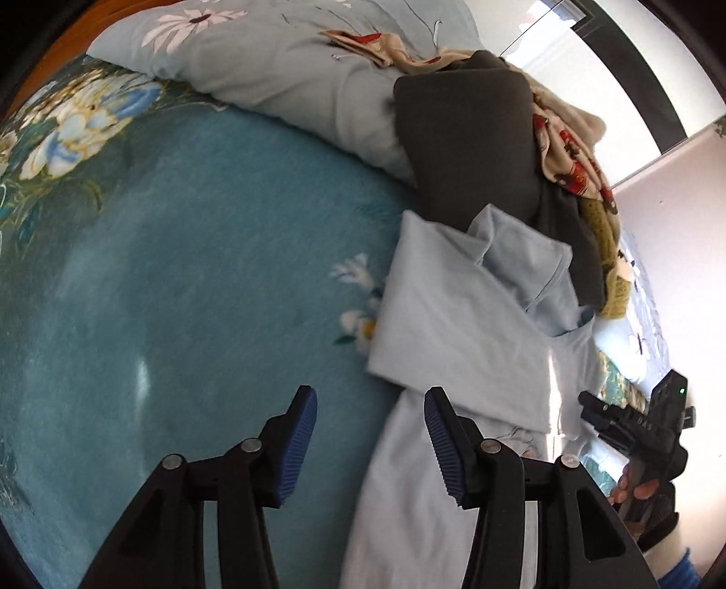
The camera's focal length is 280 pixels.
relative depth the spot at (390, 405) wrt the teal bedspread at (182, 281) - 38 millimetres
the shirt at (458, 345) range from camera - 200 millimetres
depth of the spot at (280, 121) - 216 millimetres
